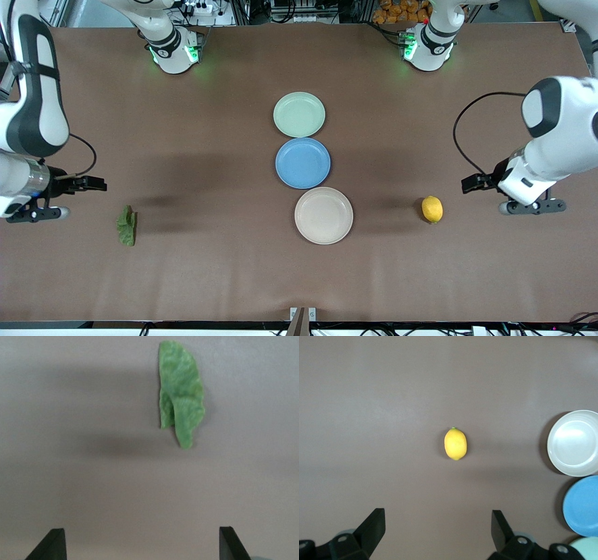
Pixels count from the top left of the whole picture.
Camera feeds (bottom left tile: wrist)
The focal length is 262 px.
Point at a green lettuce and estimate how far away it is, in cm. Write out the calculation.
Position in the image: (180, 403)
Edges: (181, 344), (183, 448)
Size in the image = √((183 - 181)² + (448 - 344)²) = 104 px
Actual size ≈ 13.9 cm
Distance = focal length · actual size / size in the image = 262 · 13.9 / 104 = 35.0 cm
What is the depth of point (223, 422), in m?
0.363
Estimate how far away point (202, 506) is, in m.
0.397
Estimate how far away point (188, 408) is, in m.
0.341
